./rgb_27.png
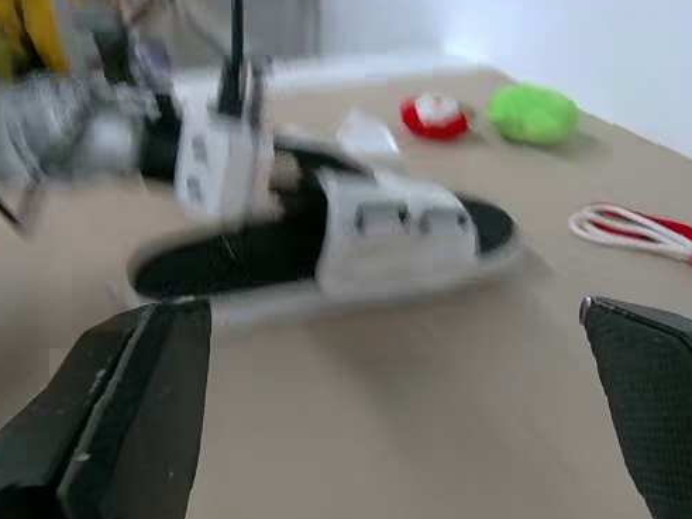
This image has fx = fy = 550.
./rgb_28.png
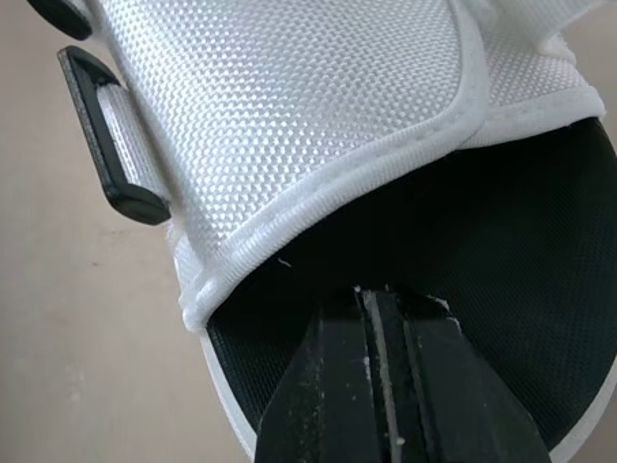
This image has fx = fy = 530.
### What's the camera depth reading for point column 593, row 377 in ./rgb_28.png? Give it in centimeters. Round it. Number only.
9

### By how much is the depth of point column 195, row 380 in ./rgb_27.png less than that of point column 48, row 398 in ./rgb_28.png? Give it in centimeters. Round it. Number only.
6

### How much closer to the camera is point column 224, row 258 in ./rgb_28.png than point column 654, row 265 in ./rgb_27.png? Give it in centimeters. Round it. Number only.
32

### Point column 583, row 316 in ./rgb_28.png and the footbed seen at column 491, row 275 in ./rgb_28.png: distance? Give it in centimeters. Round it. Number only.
2

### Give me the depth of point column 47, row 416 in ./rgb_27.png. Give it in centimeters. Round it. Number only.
6

